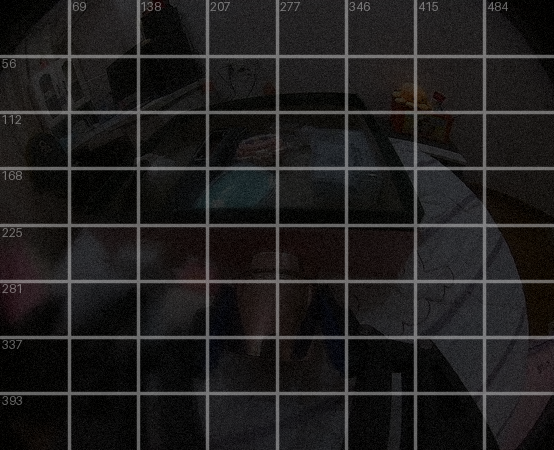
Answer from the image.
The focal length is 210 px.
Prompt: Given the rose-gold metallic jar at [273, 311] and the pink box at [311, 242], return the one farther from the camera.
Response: the pink box

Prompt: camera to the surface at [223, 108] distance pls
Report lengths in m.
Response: about 0.272 meters

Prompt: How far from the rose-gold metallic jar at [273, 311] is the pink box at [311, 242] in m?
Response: about 0.043 meters

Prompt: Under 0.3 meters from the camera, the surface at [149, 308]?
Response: yes

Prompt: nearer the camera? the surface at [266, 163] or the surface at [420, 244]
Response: the surface at [420, 244]

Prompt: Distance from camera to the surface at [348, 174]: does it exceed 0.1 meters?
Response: yes

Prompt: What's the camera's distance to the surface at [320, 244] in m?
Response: about 0.114 meters

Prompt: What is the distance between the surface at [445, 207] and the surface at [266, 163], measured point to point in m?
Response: about 0.183 meters

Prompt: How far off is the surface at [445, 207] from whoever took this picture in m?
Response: about 0.154 meters

